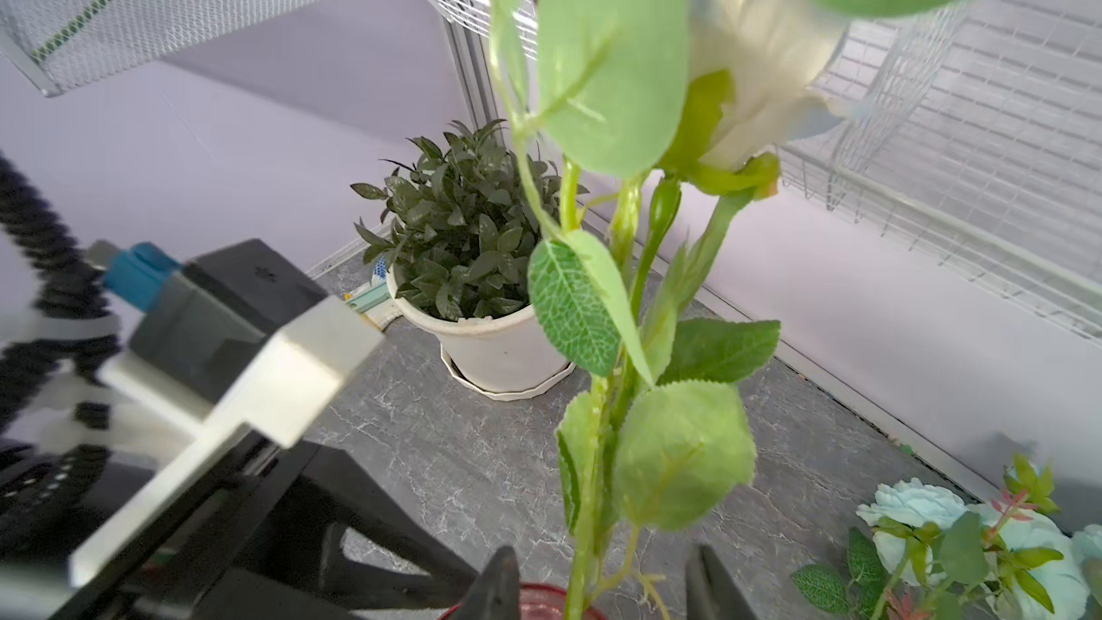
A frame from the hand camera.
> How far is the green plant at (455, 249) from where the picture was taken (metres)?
It's roughly 0.368 m from the lens.
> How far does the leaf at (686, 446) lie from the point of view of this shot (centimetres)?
Around 11.2 cm.
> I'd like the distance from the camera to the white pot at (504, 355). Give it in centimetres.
I'd estimate 38.4 cm.
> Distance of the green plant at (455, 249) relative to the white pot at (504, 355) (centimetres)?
About 9.1 cm apart.
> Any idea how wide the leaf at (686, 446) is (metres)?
I'd estimate 0.038 m.
